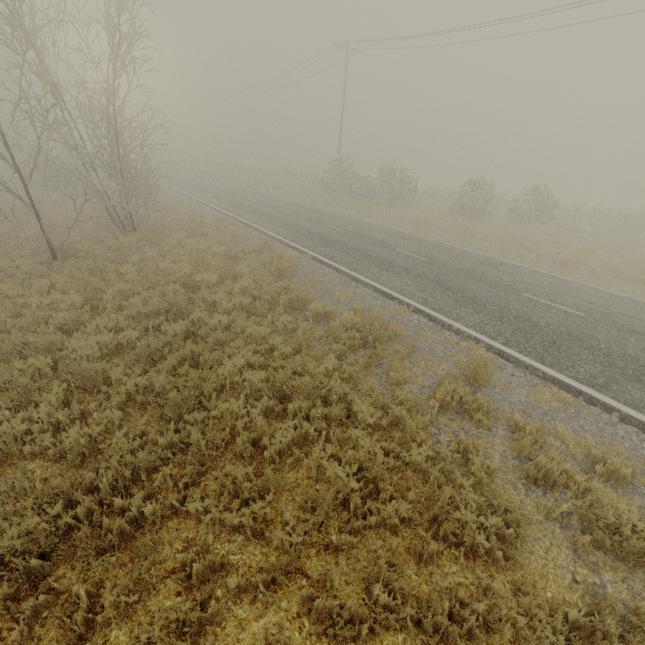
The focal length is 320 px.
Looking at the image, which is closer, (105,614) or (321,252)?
(105,614)

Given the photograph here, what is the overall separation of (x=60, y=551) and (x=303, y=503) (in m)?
2.97

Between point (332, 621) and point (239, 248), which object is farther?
point (239, 248)

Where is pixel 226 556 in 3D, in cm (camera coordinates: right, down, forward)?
(-108, 263, 362)

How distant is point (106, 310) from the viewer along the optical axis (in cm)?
891

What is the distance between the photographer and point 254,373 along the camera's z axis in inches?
260

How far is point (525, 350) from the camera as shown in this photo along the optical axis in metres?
7.79

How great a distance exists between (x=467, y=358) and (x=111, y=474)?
714cm

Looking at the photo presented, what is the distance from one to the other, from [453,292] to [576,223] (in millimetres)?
18649

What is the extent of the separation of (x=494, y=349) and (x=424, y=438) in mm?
3876

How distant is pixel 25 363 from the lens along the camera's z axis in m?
6.88

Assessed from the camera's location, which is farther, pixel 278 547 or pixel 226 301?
pixel 226 301

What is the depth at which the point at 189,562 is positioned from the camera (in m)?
3.77

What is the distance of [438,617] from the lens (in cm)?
329

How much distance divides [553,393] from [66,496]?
8556 millimetres

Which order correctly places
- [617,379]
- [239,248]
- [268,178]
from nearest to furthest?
[617,379], [239,248], [268,178]

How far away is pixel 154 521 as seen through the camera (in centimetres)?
424

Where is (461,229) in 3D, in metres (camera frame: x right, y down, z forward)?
(8.51, -5.72, 19.80)

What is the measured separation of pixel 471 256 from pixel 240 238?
11227 millimetres

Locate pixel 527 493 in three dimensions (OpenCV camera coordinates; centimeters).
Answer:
(299, 249, 470)

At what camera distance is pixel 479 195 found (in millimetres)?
22391

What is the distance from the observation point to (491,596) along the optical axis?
3422 millimetres

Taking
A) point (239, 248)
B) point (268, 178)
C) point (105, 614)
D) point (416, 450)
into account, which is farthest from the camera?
point (268, 178)
